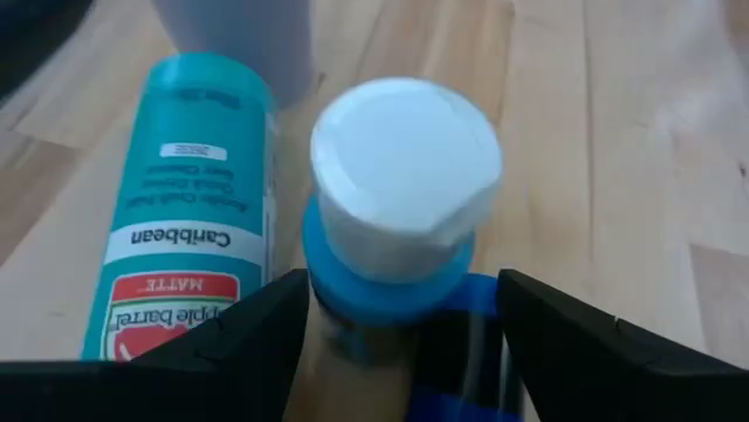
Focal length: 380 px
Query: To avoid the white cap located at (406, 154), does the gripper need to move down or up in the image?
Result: down
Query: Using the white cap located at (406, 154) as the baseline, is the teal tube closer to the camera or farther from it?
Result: farther
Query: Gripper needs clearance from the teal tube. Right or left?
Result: right
